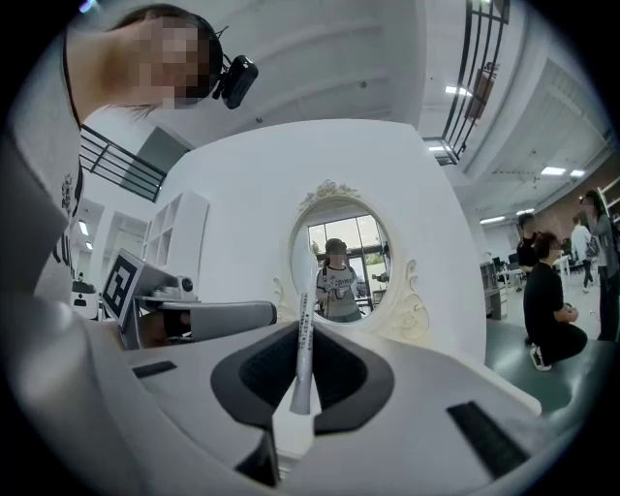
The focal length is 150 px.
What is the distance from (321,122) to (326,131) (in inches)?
5.85

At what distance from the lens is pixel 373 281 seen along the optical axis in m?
0.56

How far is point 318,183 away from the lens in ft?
2.33

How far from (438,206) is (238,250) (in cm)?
107.7

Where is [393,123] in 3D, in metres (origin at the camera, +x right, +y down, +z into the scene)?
(0.550, -0.814, 0.706)

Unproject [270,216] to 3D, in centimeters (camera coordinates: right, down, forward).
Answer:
(-22.3, -17.9, 81.0)

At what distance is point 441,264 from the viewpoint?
1.530ft

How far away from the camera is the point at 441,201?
522mm

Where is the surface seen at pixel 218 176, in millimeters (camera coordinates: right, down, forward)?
(-861, -670, 1171)

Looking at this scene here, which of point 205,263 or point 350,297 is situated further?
point 205,263

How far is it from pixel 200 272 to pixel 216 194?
0.67 m

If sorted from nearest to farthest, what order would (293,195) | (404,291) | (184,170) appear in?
(404,291) → (293,195) → (184,170)

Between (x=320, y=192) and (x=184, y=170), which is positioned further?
(x=184, y=170)

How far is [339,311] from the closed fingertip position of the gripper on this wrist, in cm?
53.7

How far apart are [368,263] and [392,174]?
46.2 cm

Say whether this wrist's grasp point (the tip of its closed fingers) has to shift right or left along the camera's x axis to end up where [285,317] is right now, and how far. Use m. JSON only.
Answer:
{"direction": "left", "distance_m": 0.102}

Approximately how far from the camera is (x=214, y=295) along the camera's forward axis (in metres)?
0.83

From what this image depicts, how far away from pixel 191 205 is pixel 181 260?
429 mm

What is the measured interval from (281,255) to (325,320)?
35.2 cm

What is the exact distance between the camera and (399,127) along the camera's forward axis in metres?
0.69

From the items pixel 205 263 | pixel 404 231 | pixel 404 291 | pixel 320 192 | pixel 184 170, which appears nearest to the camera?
pixel 404 291

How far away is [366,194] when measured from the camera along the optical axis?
23.74 inches

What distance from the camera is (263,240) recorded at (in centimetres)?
78.9

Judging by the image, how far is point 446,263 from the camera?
0.46 m

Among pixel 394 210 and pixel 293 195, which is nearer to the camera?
pixel 394 210

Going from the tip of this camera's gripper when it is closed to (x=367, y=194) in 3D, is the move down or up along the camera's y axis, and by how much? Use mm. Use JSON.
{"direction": "up", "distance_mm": 290}

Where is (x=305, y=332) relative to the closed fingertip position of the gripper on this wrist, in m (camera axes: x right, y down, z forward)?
(0.004, 0.008, -0.011)
